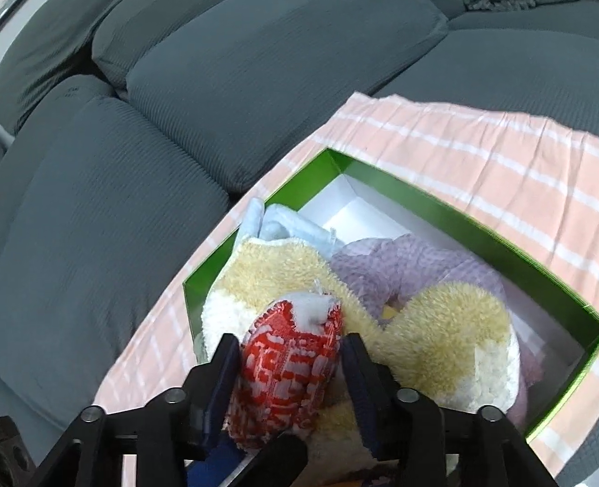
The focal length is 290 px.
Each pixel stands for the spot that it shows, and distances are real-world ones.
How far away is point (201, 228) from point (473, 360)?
0.425 metres

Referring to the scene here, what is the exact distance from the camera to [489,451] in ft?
0.159

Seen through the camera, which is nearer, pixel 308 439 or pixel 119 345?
pixel 308 439

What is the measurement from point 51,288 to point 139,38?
0.497 metres

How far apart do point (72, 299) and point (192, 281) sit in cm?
28.4

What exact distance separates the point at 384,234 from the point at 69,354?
0.548m

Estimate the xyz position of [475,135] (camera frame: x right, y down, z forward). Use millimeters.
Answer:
(179, -113, 244)

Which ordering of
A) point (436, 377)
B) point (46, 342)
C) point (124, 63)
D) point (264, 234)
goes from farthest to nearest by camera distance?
point (124, 63) → point (46, 342) → point (264, 234) → point (436, 377)

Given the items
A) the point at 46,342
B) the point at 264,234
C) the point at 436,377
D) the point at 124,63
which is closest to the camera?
the point at 436,377

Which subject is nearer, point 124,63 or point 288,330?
point 288,330

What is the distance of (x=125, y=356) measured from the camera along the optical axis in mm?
414

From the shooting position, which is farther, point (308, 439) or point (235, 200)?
point (235, 200)

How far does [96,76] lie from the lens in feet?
1.428

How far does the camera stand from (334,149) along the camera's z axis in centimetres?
26.4

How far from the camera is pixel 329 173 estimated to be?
0.286 metres

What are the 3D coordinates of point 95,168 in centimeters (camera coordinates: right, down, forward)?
(-31.5, -12.3, 36.4)

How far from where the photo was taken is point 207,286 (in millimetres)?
286

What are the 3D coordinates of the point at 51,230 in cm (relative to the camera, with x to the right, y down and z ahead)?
(-39.9, -3.0, 34.4)

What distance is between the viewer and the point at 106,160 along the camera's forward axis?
370mm

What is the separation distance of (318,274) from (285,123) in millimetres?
358

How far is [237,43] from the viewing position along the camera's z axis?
0.394 meters

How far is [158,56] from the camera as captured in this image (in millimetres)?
391

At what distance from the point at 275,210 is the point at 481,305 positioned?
17.3cm
